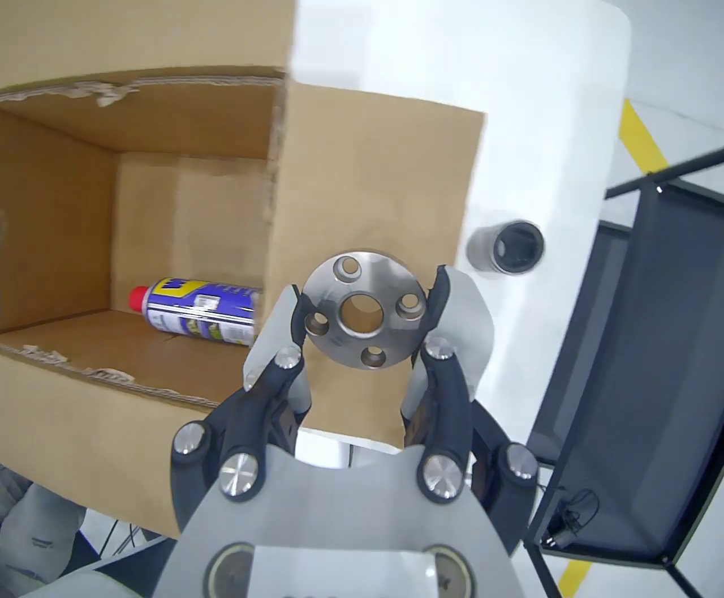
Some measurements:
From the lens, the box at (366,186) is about 16.6 centimetres away.
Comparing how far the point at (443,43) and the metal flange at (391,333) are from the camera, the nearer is the metal flange at (391,333).
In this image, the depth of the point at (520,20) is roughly 27.1 centimetres.
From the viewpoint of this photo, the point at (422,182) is 16.3 centimetres away.
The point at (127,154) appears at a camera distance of 34.2 centimetres.
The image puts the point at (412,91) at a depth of 29.4 centimetres.
